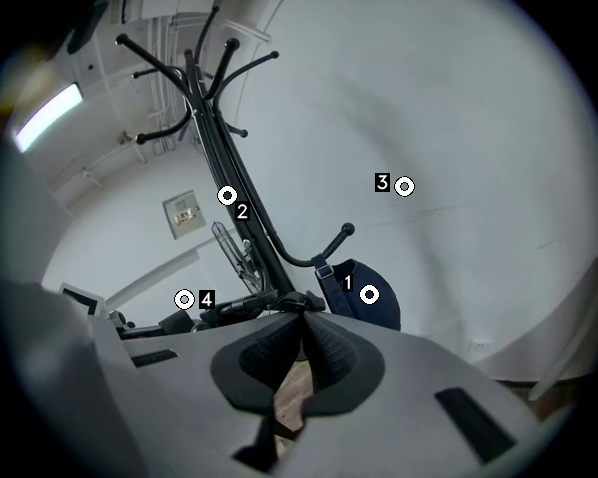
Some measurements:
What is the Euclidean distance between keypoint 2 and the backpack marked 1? About 9.8 inches, straight-line.
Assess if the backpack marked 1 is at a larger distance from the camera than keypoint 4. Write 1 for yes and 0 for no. 0
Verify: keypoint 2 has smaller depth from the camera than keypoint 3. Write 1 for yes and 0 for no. 1
